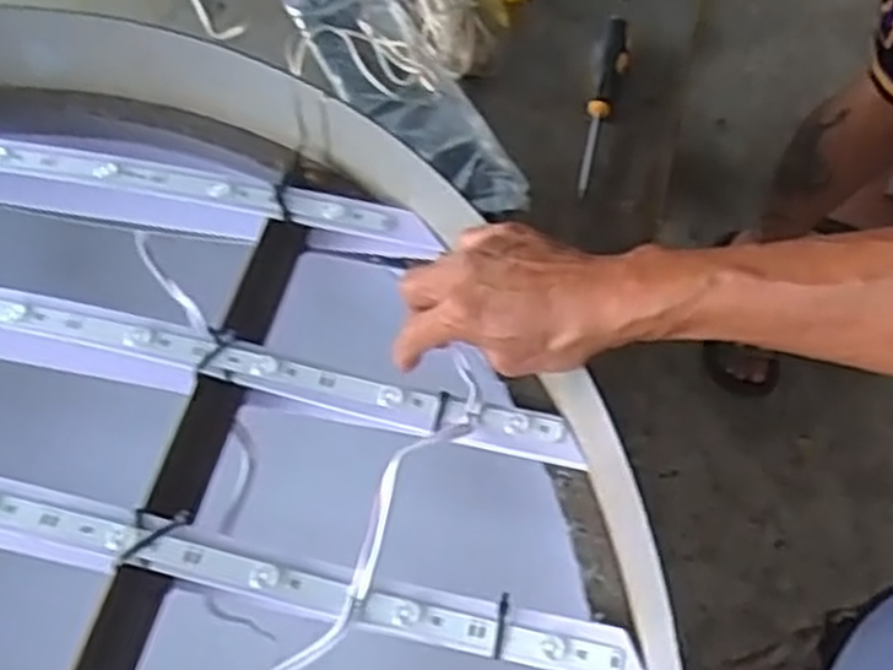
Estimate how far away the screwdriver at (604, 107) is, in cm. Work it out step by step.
Opposite edges: (623, 17), (579, 199)
Actual size across the line of sight ≈ 16.4 cm
Apparent size = √((623 - 579)² + (199 - 17)²) = 187 px
Focal length ≈ 960 px
Depth = focal length × actual size / apparent size = 960 × 16.4 / 187 = 84.2 cm
